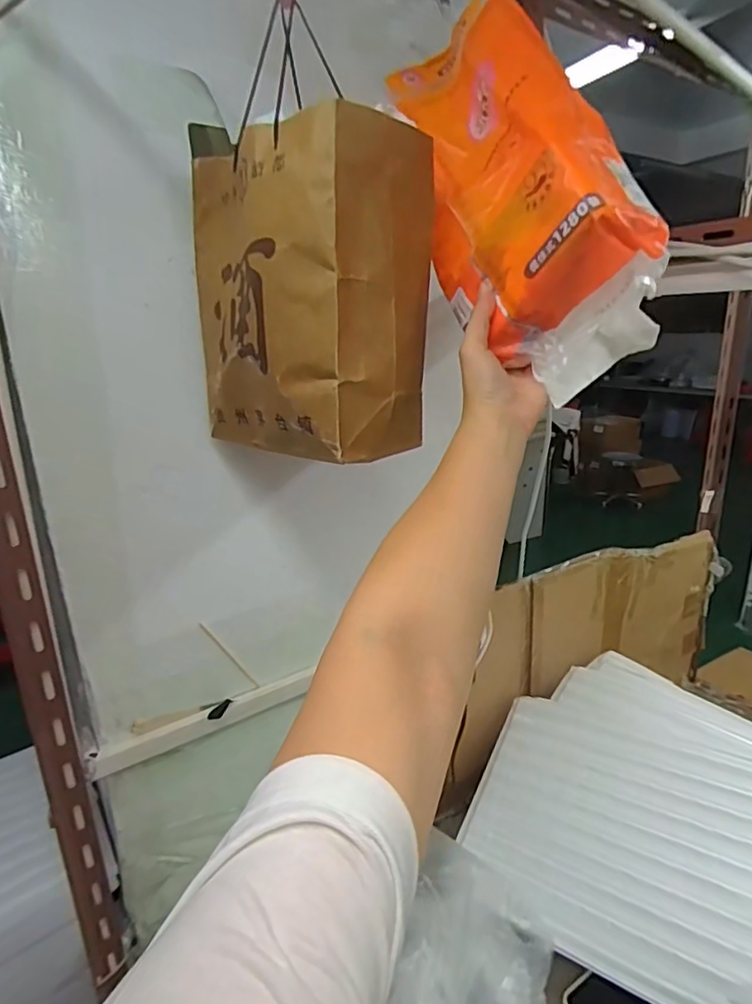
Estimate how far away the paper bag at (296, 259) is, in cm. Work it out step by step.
Opposite edges: (319, 103), (335, 464)
Actual size: about 31.7 cm
Apparent size = sqrt((335 - 319)^2 + (464 - 103)^2) = 361 px
Focal length: about 550 px
Distance = focal length * actual size / apparent size = 550 * 31.7 / 361 = 48.3 cm
